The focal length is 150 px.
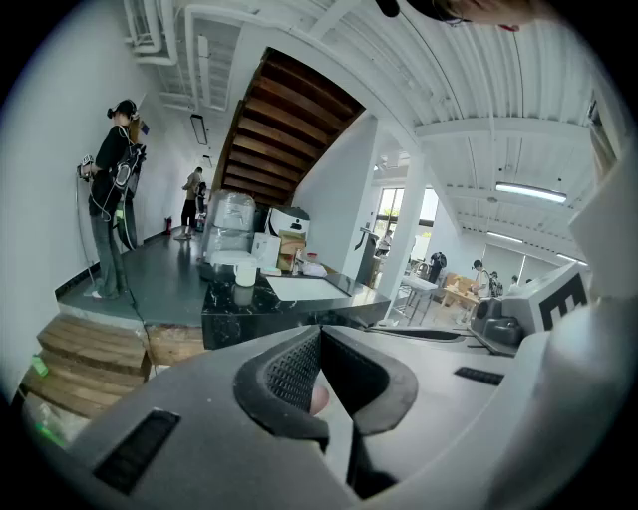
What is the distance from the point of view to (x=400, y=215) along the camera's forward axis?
6.674 feet

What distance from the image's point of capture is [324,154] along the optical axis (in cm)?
208.6

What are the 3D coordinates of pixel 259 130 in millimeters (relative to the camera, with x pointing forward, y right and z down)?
(1545, -773, -1577)

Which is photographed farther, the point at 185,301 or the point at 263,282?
the point at 185,301

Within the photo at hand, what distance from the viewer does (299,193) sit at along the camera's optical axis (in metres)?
2.53

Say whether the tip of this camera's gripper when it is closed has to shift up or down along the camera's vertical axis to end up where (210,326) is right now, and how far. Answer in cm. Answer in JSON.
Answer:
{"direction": "down", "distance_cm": 17.9}

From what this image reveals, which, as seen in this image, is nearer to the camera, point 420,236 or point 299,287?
point 299,287

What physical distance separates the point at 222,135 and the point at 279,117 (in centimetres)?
239.3

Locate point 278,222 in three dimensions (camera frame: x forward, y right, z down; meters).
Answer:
(1.887, -0.532, -0.395)

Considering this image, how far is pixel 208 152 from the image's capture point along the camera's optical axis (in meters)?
3.23

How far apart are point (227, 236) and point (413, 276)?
3.07 m

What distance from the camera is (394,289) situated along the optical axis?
6.728 feet

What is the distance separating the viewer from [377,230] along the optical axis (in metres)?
4.91

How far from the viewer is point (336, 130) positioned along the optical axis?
1.72 metres

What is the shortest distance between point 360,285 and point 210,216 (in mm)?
1773

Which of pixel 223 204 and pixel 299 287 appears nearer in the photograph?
pixel 299 287

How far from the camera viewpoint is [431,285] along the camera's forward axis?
2.26m

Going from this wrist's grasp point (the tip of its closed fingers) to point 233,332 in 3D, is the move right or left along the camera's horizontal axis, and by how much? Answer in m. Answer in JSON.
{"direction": "left", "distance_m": 0.296}

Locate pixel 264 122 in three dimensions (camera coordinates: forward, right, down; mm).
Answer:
(1506, -708, -1692)

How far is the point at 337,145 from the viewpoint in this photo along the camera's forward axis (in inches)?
74.38

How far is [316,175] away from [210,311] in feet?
7.52

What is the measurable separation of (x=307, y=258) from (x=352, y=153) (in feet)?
4.76

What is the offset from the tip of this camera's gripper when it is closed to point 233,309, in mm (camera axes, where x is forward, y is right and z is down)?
(338, -297, 137)

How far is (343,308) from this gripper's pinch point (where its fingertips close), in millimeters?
623

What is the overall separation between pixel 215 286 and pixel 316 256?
1416mm

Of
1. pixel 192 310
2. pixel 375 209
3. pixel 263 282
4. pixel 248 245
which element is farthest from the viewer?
pixel 375 209

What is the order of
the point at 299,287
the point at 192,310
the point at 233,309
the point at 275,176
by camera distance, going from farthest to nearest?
the point at 275,176
the point at 192,310
the point at 299,287
the point at 233,309
